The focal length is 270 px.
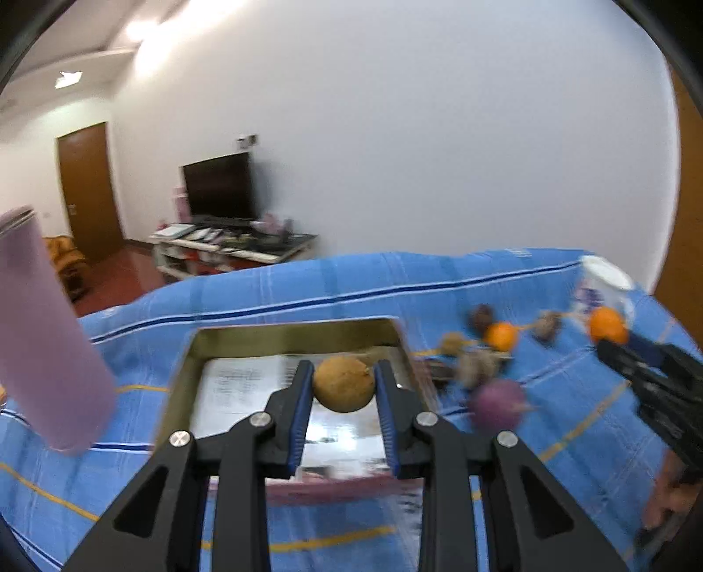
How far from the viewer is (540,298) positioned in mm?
322

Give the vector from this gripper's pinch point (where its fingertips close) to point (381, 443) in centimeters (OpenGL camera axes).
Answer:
(2.9, -7.5, -5.6)

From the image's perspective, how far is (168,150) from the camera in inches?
70.69

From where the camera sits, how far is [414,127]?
3.385 ft

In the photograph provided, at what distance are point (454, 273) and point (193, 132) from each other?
7.434 feet

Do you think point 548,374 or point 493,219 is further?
point 493,219

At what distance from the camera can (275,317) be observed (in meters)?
0.274

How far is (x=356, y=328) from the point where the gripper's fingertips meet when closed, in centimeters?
12.0

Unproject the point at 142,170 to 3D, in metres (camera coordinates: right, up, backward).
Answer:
(-2.295, 1.482, -2.136)

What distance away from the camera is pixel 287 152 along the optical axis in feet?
4.505

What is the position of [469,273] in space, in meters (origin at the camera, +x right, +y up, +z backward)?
(0.160, 0.036, -0.319)

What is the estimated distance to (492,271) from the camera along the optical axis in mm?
322

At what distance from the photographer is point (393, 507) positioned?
0.464 ft

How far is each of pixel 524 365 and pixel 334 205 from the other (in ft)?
4.418

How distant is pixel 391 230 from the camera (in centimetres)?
135.5

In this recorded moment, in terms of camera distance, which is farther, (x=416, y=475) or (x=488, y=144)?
(x=488, y=144)

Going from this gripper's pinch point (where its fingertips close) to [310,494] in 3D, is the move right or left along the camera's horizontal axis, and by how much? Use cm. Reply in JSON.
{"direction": "left", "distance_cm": 1.8}

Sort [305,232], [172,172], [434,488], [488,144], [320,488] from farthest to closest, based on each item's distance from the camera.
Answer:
[172,172]
[305,232]
[488,144]
[320,488]
[434,488]

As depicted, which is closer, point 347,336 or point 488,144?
point 347,336

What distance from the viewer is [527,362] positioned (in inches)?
9.66

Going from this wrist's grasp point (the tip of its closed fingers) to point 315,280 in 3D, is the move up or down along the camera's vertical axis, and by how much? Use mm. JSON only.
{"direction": "up", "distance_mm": 58}

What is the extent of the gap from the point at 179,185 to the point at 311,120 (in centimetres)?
150.2

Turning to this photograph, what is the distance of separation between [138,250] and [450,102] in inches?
152.96

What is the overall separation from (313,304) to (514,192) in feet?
3.824

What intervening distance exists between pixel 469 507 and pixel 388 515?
136 millimetres

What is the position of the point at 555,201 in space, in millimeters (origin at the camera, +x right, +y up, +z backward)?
(961, 454, -880)

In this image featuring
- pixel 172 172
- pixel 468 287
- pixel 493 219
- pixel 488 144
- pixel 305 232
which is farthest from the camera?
pixel 172 172
